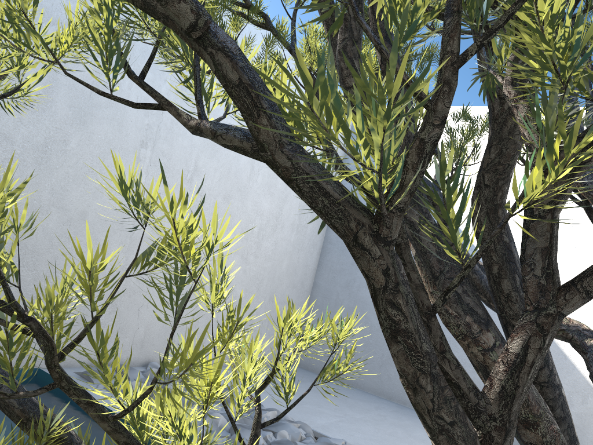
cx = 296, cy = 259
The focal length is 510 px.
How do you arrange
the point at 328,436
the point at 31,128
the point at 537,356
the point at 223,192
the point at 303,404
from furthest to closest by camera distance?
the point at 223,192
the point at 303,404
the point at 328,436
the point at 31,128
the point at 537,356

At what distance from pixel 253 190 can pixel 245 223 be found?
290 mm

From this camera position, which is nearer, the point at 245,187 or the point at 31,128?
the point at 31,128

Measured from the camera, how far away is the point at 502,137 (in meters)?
0.48

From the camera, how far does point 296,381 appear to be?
4435 millimetres

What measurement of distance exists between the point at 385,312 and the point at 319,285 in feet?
16.4

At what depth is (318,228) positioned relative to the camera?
16.9 ft

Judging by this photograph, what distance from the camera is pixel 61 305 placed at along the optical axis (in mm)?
301

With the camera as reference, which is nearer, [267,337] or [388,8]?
[388,8]

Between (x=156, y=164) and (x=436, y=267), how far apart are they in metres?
3.18

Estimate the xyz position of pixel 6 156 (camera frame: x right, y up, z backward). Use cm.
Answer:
(-151, 54, -266)

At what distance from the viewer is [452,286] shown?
0.77ft

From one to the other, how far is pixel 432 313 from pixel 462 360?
4.37 metres

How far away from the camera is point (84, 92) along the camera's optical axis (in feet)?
9.65

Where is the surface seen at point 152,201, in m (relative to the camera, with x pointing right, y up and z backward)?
(-0.08, 0.03, -0.29)

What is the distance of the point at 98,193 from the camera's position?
3124 millimetres

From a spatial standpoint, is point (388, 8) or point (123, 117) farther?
point (123, 117)

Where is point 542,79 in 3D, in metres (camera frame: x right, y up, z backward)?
(0.11, 0.08, -0.24)

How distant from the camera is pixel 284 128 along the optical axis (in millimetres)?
218

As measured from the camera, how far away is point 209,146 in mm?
3780

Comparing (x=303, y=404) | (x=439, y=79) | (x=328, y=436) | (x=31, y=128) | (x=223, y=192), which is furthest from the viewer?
(x=223, y=192)

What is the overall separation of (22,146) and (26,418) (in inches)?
109

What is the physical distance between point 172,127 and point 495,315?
115 inches
